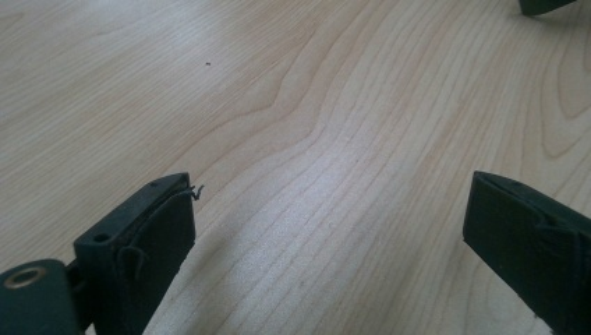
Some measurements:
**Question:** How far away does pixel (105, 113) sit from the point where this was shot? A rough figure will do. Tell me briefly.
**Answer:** In camera coordinates, pixel (105, 113) has a depth of 6 in.

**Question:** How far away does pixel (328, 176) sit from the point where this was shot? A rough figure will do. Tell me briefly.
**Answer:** In camera coordinates, pixel (328, 176) has a depth of 5 in.

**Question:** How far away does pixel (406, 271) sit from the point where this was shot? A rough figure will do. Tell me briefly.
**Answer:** In camera coordinates, pixel (406, 271) has a depth of 4 in.

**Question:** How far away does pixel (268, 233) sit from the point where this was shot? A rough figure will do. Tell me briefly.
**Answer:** In camera coordinates, pixel (268, 233) has a depth of 5 in.

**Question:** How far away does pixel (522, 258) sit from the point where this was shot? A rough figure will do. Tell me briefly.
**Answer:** In camera coordinates, pixel (522, 258) has a depth of 3 in.

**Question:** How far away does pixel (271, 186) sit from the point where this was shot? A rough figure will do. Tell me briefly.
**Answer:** In camera coordinates, pixel (271, 186) has a depth of 5 in.

